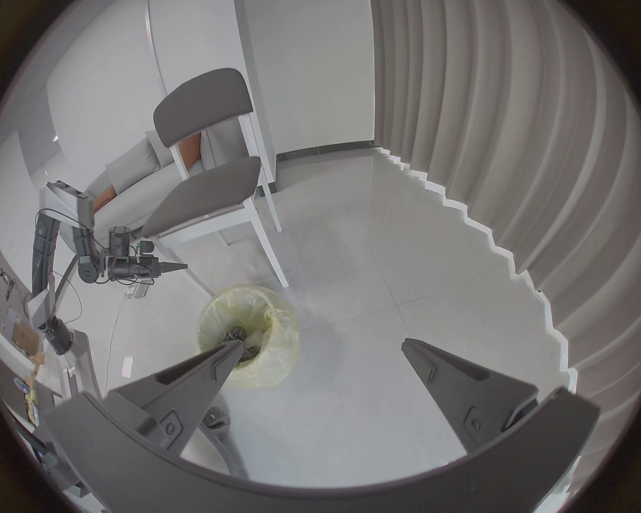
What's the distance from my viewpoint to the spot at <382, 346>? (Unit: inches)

~20.9 in

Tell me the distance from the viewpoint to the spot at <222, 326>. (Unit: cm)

~44.8 cm

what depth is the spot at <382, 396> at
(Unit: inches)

~16.8 in

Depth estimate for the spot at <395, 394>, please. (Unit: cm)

~42.2 cm

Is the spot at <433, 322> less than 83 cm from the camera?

yep

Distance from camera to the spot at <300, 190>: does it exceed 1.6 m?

nope

